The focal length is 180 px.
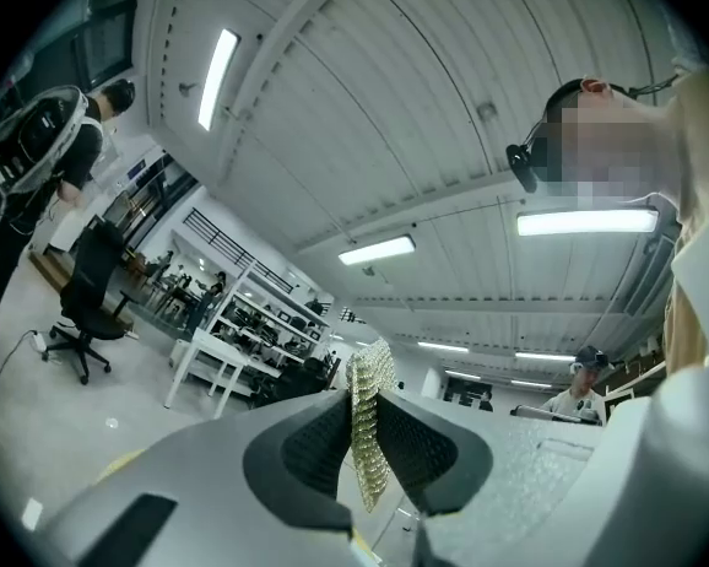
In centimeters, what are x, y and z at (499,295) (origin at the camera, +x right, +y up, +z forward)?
(215.8, -14.4, 231.9)

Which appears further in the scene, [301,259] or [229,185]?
[301,259]

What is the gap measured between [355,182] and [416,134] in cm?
83.7

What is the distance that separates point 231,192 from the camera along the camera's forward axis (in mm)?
2852

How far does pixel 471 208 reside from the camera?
1.59 meters

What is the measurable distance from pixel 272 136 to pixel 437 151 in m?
1.77

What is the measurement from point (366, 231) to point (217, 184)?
2.68m

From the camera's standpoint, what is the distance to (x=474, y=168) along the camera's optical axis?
4.232 ft

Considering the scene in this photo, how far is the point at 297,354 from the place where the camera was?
3.16m

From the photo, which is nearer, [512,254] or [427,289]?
[512,254]

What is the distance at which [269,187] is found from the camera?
8.277ft

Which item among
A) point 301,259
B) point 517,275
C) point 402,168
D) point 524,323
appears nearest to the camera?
point 402,168

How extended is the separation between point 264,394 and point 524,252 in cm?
331.2

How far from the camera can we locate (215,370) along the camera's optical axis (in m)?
2.36

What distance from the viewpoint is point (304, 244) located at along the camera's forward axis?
11.145ft

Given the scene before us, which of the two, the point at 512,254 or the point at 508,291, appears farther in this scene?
the point at 508,291

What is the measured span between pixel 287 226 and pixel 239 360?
2350mm

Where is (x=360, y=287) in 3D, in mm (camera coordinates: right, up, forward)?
(119, -93, 4055)

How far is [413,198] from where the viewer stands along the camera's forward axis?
179.9 cm

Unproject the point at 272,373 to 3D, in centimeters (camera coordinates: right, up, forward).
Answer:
(-127.4, -137.2, 256.8)

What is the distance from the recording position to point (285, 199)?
2.62 metres

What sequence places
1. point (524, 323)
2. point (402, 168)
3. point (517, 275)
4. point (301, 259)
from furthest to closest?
point (301, 259) > point (524, 323) > point (517, 275) > point (402, 168)

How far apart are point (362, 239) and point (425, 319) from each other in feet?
8.11
